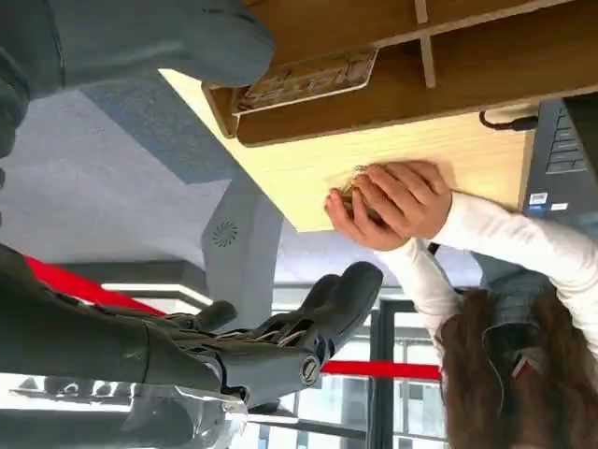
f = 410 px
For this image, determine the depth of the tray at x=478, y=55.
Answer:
Judging by eye, the tray at x=478, y=55 is 0.178 m from the camera.
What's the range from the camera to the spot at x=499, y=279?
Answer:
The z-distance from the camera to the spot at x=499, y=279 is 0.848 m.
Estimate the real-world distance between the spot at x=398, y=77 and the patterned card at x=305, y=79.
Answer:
The vector from the spot at x=398, y=77 to the patterned card at x=305, y=79 has a length of 0.050 m.
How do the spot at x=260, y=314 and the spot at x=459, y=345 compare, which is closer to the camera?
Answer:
Comparing how far the spot at x=260, y=314 and the spot at x=459, y=345 are from the camera, the nearer is the spot at x=459, y=345.
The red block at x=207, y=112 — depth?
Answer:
I can't find the red block in this picture.
